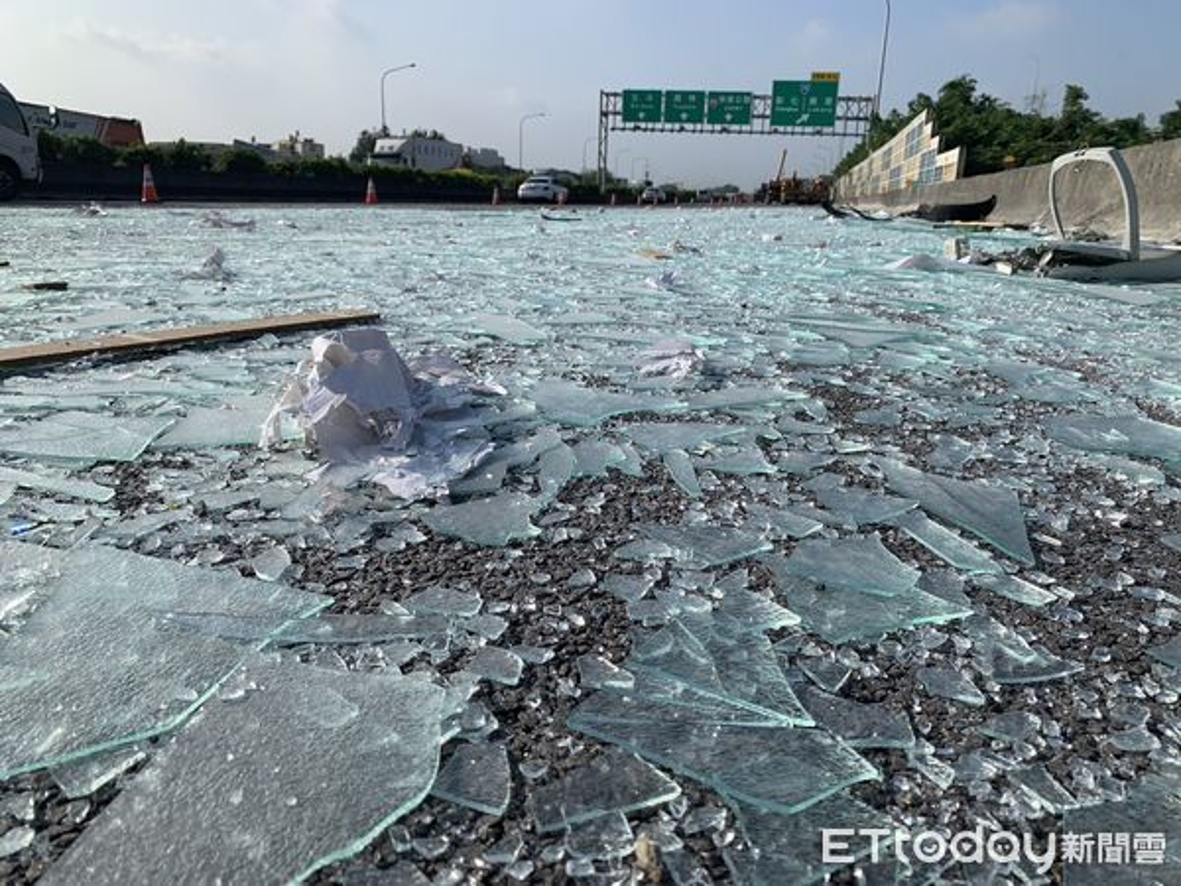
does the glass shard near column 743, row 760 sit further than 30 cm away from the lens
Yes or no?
Yes
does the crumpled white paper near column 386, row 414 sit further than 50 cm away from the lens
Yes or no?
Yes
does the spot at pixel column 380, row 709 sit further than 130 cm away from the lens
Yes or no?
No
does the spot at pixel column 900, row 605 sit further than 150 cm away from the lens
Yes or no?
No
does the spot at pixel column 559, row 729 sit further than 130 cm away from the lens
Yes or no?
No
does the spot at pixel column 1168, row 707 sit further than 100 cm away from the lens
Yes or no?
No
